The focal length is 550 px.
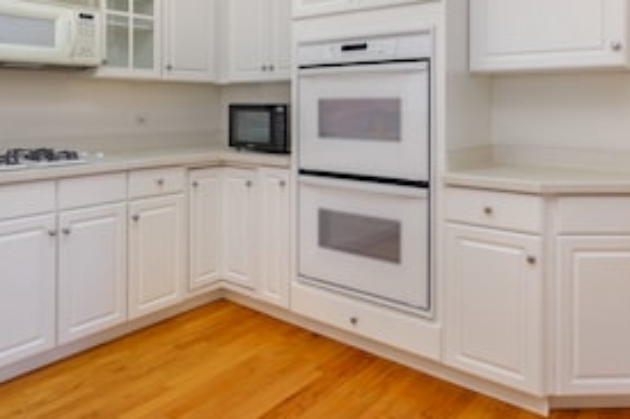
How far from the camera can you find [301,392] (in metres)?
2.46

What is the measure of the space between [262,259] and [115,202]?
89 cm

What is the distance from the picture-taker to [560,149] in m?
2.70

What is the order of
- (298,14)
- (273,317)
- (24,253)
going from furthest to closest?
(273,317) > (298,14) > (24,253)

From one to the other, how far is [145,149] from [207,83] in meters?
0.64

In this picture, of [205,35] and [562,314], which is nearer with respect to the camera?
[562,314]

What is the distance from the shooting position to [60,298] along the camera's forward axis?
2.44 m

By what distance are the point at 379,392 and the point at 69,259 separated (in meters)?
1.47

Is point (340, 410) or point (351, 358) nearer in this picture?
point (340, 410)

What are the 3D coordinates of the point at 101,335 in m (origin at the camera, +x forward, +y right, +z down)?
(2.72, -1.07, 0.60)

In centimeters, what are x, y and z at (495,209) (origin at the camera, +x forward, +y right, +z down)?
(234, 70, -2)

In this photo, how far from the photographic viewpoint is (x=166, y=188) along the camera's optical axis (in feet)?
9.44

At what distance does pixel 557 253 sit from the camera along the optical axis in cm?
228

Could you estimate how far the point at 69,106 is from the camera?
2.96 meters

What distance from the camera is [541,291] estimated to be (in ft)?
7.52

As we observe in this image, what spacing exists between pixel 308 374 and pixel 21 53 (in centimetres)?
196

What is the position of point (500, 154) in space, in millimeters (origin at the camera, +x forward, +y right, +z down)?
(2851, 892, -300)

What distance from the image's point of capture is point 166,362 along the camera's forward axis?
261 cm

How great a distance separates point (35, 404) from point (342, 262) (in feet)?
4.81

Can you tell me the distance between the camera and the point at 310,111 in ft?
9.08

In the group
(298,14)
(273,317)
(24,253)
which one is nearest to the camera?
(24,253)

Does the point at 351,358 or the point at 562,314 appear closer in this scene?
the point at 562,314

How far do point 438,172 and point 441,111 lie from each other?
27 centimetres
